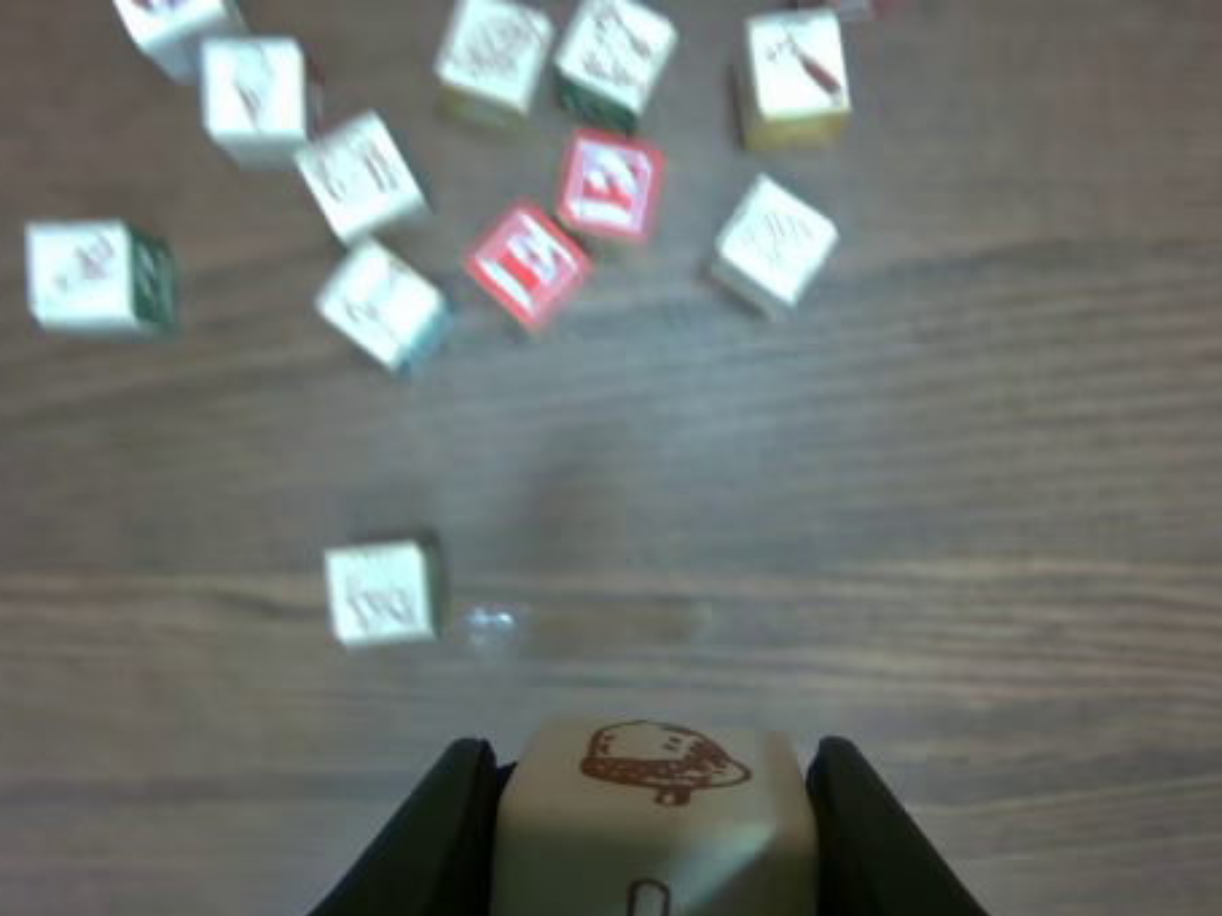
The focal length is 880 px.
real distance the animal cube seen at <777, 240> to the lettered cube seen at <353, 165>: 13.7 cm
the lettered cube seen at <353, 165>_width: 3.0 cm
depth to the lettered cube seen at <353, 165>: 27.6 cm
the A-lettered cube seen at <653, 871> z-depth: 7.6 cm
